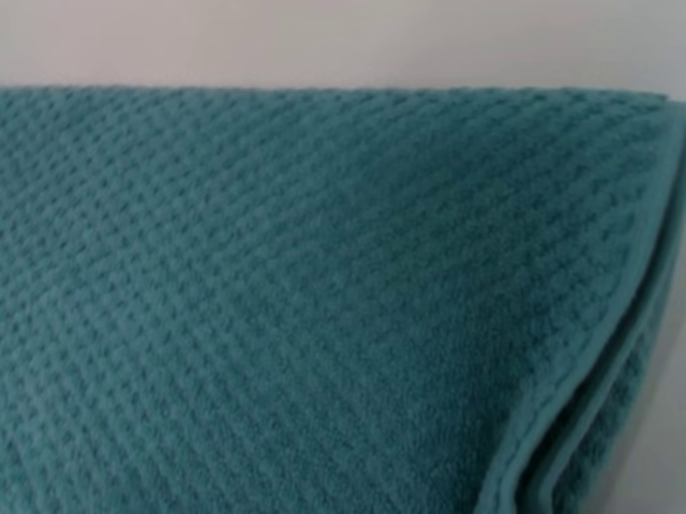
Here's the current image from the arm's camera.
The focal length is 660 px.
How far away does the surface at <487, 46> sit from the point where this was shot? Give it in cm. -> about 21.6 centimetres
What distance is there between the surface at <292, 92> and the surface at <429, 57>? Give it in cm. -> about 4.6 centimetres
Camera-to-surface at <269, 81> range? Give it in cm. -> about 22.7 centimetres
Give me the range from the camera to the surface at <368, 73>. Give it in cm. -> about 22.1 centimetres
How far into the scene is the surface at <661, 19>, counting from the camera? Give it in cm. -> about 20.9 centimetres
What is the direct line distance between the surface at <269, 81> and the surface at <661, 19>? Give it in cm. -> about 12.6 centimetres
